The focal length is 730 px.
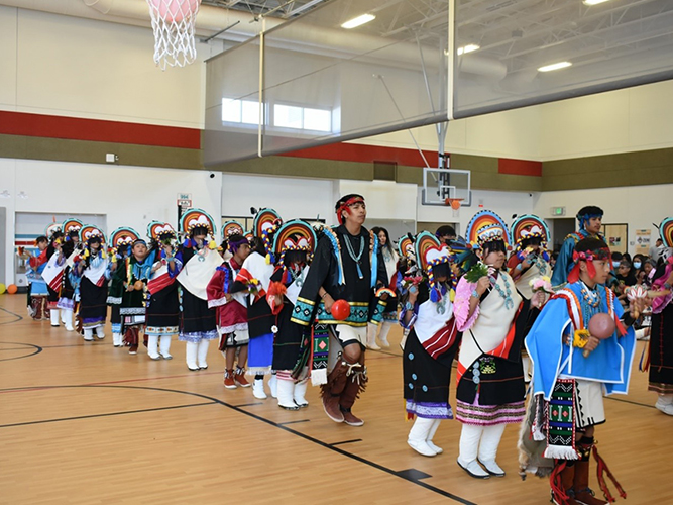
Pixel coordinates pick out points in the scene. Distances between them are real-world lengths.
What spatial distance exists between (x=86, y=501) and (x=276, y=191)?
1731cm

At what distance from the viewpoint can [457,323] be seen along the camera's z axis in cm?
436

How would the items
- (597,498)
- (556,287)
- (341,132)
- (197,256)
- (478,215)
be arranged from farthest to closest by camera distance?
(341,132), (197,256), (556,287), (478,215), (597,498)

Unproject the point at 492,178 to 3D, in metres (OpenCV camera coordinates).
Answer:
(5.11, -2.43, 24.05)

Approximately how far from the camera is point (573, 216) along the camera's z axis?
2384 centimetres

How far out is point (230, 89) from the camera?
673 inches

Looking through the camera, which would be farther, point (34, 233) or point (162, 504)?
point (34, 233)

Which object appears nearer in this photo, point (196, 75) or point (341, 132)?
point (341, 132)

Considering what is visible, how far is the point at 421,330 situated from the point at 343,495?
4.06 ft

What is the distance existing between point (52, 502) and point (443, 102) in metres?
7.46

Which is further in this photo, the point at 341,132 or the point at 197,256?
the point at 341,132

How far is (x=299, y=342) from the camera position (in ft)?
19.8

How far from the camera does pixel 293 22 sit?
12982mm

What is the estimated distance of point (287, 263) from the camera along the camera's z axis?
243 inches

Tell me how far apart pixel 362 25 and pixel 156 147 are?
9.23 metres

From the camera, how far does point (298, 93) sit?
13.1 metres

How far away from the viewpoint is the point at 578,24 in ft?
27.7

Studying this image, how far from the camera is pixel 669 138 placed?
20.5m

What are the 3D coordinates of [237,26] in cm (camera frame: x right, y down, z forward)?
(-244, -555, 1801)

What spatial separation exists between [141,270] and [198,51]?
11995mm

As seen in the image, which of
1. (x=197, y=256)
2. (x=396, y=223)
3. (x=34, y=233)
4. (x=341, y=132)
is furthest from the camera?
(x=396, y=223)

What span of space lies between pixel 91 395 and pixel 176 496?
3111 millimetres

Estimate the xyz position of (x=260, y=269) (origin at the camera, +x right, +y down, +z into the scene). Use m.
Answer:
(-0.69, 0.15, 6.64)
